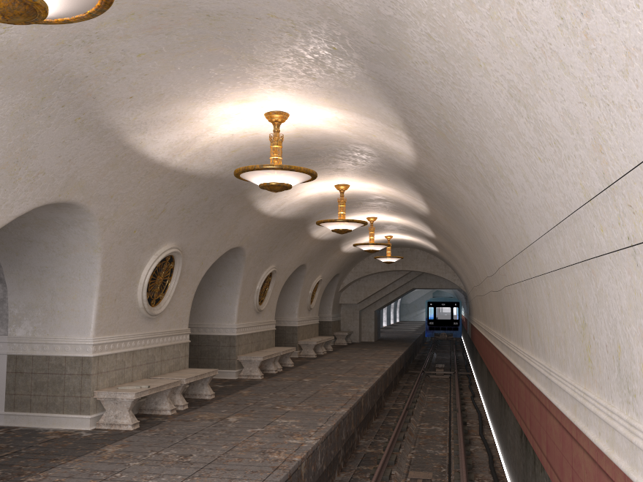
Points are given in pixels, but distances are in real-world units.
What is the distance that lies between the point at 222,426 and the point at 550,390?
5217 millimetres

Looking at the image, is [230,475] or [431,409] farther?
[431,409]

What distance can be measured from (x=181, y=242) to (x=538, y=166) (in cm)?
798

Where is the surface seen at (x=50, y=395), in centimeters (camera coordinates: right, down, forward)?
(-370, 211, 887)

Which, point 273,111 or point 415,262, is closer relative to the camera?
point 273,111

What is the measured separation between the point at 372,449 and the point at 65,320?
244 inches

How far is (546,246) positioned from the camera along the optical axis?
14.2ft

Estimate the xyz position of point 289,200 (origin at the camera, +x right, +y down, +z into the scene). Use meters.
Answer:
(-0.64, -0.80, 12.99)

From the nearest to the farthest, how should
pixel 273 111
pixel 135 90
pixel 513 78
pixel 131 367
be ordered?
pixel 513 78 < pixel 135 90 < pixel 273 111 < pixel 131 367

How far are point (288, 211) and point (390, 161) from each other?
4779mm

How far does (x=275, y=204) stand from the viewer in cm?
1276

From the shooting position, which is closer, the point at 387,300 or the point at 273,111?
the point at 273,111

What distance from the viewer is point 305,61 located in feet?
19.5

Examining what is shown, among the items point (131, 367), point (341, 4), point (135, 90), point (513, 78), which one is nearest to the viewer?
point (513, 78)

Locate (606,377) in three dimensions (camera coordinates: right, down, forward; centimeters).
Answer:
(145, 70, 327)

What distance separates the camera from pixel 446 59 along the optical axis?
387 cm

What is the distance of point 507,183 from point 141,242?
6218mm

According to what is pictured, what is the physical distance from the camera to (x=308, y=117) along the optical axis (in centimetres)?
799

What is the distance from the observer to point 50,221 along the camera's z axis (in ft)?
27.2

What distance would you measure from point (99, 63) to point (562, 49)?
4540mm

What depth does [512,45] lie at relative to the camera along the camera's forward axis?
279 cm

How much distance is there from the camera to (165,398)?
9.99m

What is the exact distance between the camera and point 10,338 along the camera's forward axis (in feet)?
29.7
